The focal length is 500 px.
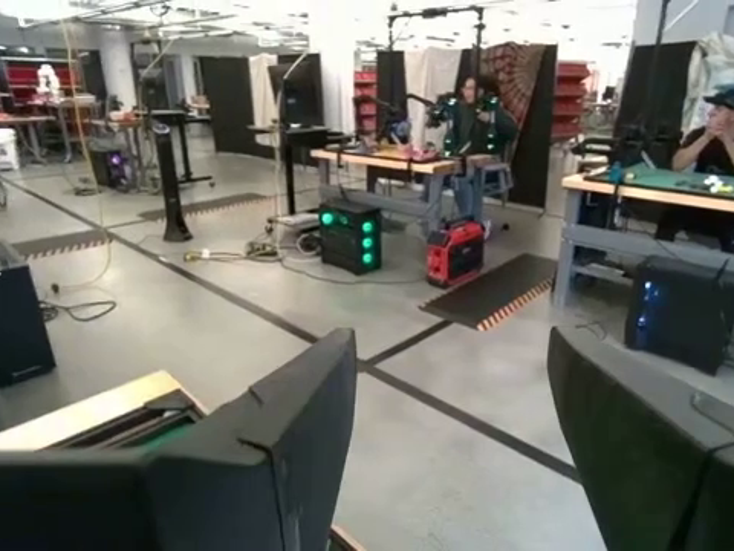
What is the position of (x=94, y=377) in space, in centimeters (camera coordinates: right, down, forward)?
(-128.8, 48.1, 243.1)

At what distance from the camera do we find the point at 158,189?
565.5 centimetres

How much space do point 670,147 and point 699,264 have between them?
2.945 ft

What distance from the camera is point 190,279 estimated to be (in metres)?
3.57

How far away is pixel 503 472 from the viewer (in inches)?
70.47

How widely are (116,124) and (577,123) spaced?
4.62 meters

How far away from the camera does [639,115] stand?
295.3 centimetres

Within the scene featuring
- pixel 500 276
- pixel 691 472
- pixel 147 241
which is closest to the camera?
pixel 691 472

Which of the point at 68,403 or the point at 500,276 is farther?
the point at 500,276

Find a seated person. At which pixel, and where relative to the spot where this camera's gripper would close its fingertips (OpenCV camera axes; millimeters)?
(719, 130), offset (1933, -817, 2491)

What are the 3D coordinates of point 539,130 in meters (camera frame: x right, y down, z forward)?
(1.728, -1.450, 4.859)

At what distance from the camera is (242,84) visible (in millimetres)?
5580

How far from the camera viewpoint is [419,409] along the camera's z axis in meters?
2.15

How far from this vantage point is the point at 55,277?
11.754 ft

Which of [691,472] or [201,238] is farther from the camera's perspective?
[201,238]

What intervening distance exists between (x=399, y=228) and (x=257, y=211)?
1.56 m

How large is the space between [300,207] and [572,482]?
355.1 centimetres

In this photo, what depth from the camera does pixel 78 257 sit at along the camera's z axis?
395.0cm
